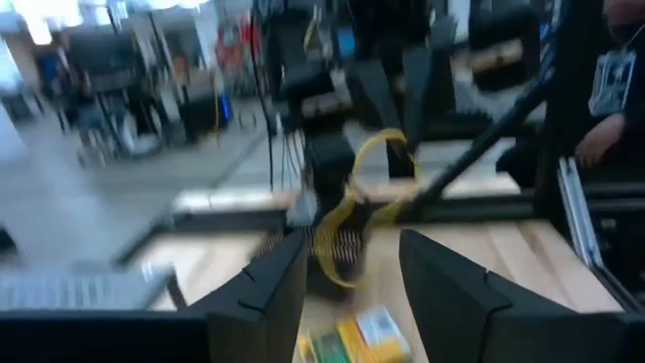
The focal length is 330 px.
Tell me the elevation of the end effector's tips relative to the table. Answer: The drop is 27.2 centimeters.
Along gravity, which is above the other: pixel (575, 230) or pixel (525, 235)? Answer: It's pixel (575, 230).
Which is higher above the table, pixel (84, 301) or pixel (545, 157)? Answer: It's pixel (84, 301).
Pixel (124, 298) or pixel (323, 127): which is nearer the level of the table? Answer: It's pixel (124, 298).
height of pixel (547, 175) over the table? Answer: It's 7.9 centimeters up.
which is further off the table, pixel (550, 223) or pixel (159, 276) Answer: Pixel (159, 276) is higher.
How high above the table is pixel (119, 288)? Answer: Its height is 13.8 centimeters.
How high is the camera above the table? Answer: The camera is at 34.0 centimeters.
